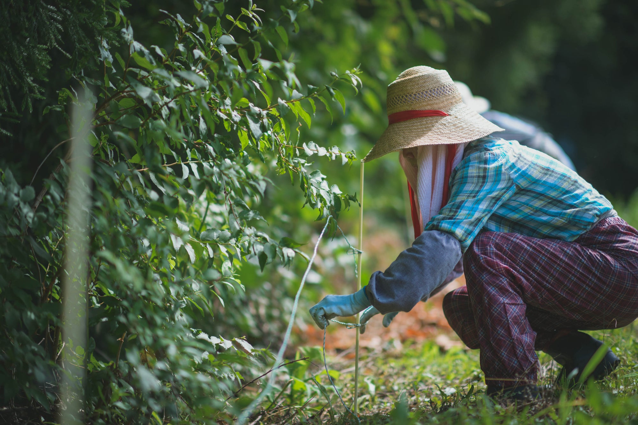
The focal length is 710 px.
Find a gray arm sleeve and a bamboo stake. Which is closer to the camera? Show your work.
Gray arm sleeve: pixel (414, 272), depth: about 188.0 cm
Bamboo stake: pixel (358, 289), depth: about 208.9 cm
Comparison: 188.0 < 208.9
Closer: gray arm sleeve
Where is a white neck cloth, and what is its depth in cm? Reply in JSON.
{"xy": [429, 177], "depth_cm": 206.4}
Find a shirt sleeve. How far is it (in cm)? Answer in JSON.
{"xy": [473, 196], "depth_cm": 193.5}
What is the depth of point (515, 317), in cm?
192.8
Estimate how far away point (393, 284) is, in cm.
189.4
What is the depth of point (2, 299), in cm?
166.4
